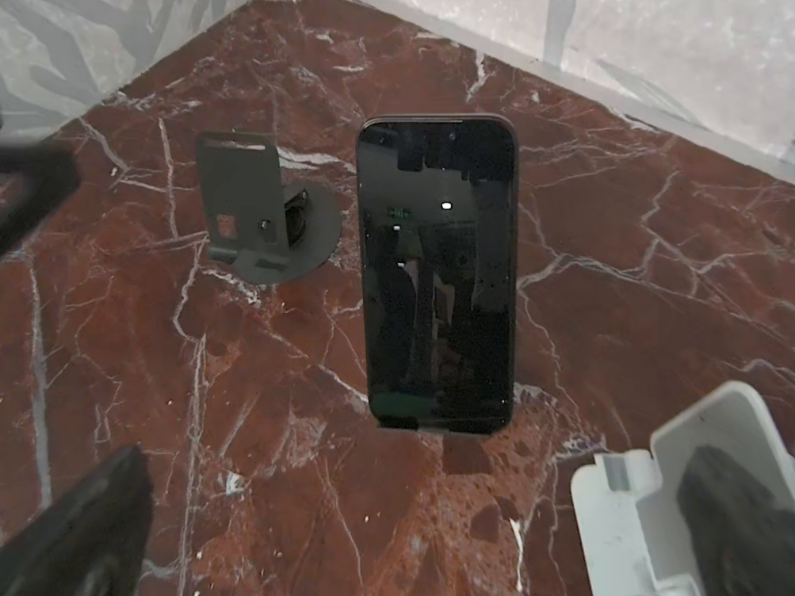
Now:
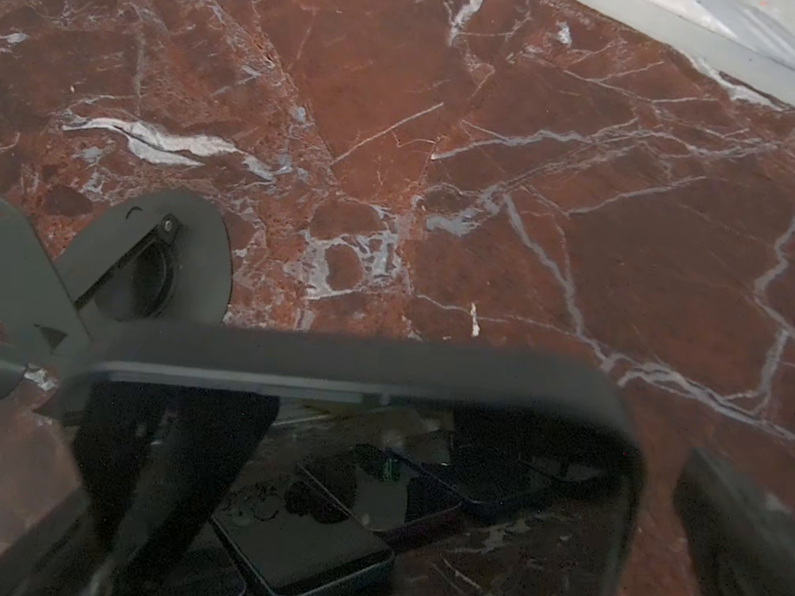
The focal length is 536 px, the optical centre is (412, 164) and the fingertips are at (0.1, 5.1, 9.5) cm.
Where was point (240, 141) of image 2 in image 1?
[341, 155]
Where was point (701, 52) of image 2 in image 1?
[616, 105]
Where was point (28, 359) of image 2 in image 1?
[244, 246]
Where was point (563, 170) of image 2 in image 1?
[534, 166]
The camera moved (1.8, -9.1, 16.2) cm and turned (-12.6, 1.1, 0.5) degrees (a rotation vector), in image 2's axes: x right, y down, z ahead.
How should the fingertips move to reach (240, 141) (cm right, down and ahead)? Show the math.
In image 1: (341, 155)
Lens distortion: small
Corrected for the turn = (341, 155) rotated by (12.6, -1.1, -0.5) degrees = (328, 35)
Disparity in y = 35 − 141 = -106 px
Pixels from centre = 35 − 164 = -129 px
Depth = (focal length × move down − pixels from centre × move ahead) ÷ disparity = (536 × (-9.1) − (-129) × 16.2) ÷ (-106) = (-4877.6 − (-2089.8)) ÷ (-106) = -2787.8 ÷ (-106) = 26.3 cm
Right of the camera = (x − centre x) × depth ÷ focal length = (240 − 412) × 26.3 ÷ 536 = -8.4 cm
Down from the camera = (y − centre y) × depth ÷ focal length = (141 − 164) × 26.3 ÷ 536 = -1.1 cm
Offset = (right, down, depth) − fingertips = (-8.4, -1.1, 26.3) − (0.1, 5.1, 9.5) = (-8.5, -6.2, 16.8) cm
Between the fingers? no
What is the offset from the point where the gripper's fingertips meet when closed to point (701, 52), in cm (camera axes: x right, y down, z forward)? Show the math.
In image 1: (616, 105)
Lens distortion: small
Corrected for the turn = (616, 105) rotated by (12.6, -1.1, -0.5) degrees = (613, -20)
Disparity in x = 613 − 701 = -88 px
Pixels from centre = 613 − 412 = 201 px
Depth = (focal length × move right − pixels from centre × move ahead) ÷ disparity = (536 × 1.8 − 201 × 16.2) ÷ (-88) = (964.8 − 3256.2) ÷ (-88) = -2291.4 ÷ (-88) = 26.0 cm
Right of the camera ≈ 14.0 cm
Down from the camera ≈ -5.1 cm
Offset = (right, down, depth) − fingertips = (14.0, -5.1, 26.0) − (0.1, 5.1, 9.5) = (13.9, -10.2, 16.5) cm
Between the fingers? no
